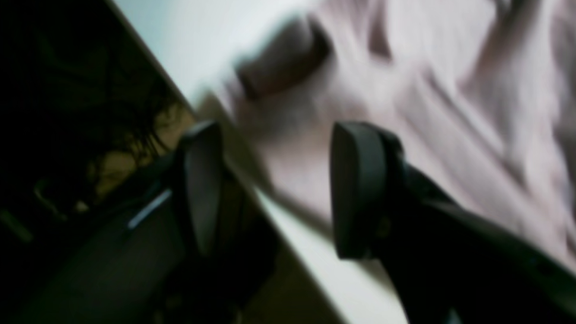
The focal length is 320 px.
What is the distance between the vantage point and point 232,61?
154mm

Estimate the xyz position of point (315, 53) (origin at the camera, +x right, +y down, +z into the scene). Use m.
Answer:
(0.014, -0.059, 0.176)

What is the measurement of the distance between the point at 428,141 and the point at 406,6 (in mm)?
90

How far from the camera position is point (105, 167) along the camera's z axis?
2.365 feet

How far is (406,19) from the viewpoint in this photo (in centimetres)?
21.2

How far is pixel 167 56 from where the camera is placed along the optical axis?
13.9 centimetres

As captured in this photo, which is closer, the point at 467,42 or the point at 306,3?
the point at 306,3

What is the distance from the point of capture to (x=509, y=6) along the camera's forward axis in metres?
0.260

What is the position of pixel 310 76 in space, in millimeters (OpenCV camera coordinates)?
(12, -46, 174)

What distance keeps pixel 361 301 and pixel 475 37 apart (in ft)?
0.682

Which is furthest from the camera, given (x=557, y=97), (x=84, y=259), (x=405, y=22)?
(x=557, y=97)

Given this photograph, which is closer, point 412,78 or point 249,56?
point 249,56

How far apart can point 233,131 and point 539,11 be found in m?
0.283

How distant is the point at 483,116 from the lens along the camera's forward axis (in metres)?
0.247

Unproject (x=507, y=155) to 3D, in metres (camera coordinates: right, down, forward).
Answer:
(0.173, -0.005, 0.259)

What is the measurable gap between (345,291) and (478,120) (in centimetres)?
16.4

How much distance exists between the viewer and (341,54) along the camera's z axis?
0.185m

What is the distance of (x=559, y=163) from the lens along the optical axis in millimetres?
292

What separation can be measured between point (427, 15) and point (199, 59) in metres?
0.164

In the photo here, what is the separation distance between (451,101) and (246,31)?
0.509 ft

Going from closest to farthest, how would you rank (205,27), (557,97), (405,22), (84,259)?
1. (84,259)
2. (205,27)
3. (405,22)
4. (557,97)

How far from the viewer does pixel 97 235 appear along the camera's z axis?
61 millimetres

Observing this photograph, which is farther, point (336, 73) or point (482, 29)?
point (482, 29)
